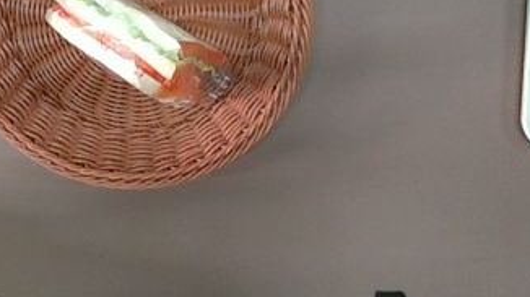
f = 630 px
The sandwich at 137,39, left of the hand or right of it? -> left
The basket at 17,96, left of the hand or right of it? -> left
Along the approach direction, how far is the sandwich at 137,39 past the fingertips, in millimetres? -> 307
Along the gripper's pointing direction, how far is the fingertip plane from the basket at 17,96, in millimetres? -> 381
